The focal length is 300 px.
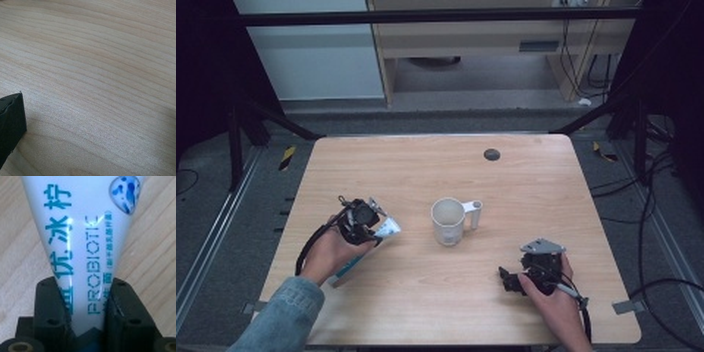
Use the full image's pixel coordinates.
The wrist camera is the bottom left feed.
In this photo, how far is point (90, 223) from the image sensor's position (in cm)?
8.6

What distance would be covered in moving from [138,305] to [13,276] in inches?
3.03

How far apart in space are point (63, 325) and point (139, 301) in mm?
26

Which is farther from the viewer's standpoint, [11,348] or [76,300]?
[76,300]

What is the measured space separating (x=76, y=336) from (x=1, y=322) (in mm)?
64

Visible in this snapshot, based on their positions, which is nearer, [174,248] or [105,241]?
[105,241]

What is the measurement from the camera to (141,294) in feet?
0.480

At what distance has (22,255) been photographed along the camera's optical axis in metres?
0.147

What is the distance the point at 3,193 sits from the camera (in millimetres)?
150

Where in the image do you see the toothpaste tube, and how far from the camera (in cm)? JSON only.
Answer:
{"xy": [87, 237], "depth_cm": 8.7}

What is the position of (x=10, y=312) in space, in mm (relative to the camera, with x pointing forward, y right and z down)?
(143, -38, 24)

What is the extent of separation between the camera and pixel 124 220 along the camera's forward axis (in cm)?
8.9

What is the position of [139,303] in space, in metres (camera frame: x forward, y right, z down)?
(0.090, 0.015, 0.012)

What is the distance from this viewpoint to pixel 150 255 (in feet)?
0.489

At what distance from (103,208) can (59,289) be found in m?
0.027

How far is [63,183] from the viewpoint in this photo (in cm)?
8.3

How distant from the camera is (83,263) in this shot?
8.8cm

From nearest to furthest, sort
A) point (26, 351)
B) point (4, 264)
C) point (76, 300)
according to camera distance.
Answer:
point (26, 351)
point (76, 300)
point (4, 264)
